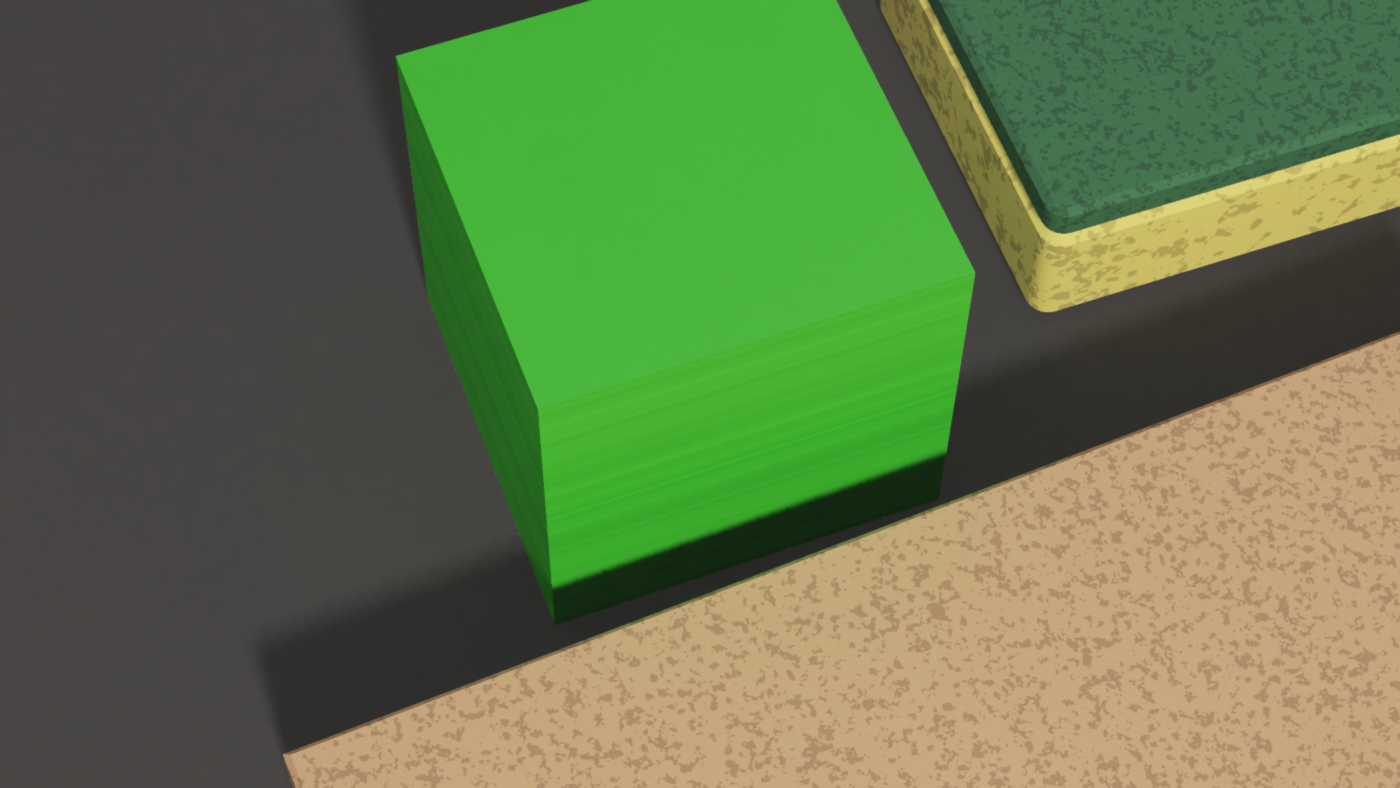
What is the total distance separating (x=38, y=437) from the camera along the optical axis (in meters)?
0.396

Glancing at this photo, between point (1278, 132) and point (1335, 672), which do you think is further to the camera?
point (1278, 132)

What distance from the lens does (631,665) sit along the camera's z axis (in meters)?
0.353

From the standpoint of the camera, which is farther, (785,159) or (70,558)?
(70,558)

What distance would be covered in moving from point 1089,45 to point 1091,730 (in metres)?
0.104

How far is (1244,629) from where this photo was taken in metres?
0.356

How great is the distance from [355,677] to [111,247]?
3.12 inches

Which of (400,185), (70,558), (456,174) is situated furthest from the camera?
(400,185)

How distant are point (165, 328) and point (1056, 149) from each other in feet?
0.419

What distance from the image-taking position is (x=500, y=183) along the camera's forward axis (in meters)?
0.351

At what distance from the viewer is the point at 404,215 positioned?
41.6 cm

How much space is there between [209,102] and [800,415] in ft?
0.391

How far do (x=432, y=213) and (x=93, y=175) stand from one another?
7.1cm

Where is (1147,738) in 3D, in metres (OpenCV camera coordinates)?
(0.054, 0.042, 0.348)

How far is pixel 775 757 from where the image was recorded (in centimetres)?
34.6

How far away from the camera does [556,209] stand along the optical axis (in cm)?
34.9

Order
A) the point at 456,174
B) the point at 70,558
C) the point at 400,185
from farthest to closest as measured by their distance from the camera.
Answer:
the point at 400,185, the point at 70,558, the point at 456,174

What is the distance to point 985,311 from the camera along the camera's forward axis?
0.408m

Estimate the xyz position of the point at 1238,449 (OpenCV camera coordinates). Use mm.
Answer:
(70, 7, 369)

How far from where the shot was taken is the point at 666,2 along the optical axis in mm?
366

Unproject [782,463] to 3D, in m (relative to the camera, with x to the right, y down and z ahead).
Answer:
(0.011, 0.009, 0.367)

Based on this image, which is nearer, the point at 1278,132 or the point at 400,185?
the point at 1278,132

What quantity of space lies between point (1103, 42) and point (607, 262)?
0.307ft
